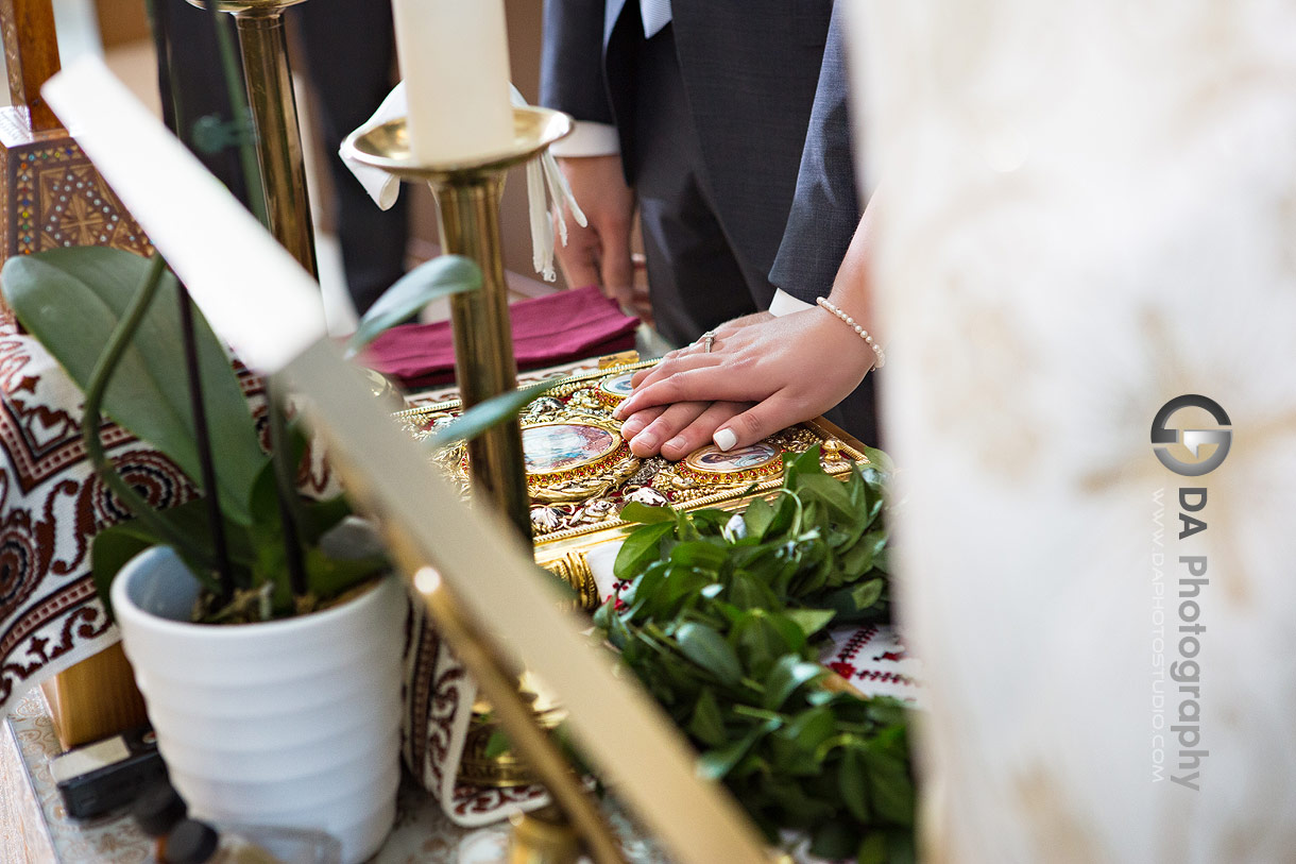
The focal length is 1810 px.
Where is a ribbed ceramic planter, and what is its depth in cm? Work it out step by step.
Pixel: (271, 704)
Opposite edges: (113, 597), (395, 789)
Span in the image = sqrt((395 - 113)^2 + (789 - 597)^2) = 341 px
Actual span: about 16.0 cm
Depth = focal length * actual span / span in the image = 1810 * 16.0 / 341 = 84.9 cm
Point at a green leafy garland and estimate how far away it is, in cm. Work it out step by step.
Pixel: (765, 654)
Opposite edges: (718, 510), (858, 860)
Span in the image = sqrt((858 - 718)^2 + (860 - 510)^2) = 377 px
Actual span: about 19.0 cm
Depth = focal length * actual span / span in the image = 1810 * 19.0 / 377 = 91.2 cm
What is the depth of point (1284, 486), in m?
0.639
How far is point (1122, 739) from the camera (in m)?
0.647
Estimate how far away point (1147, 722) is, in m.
0.644
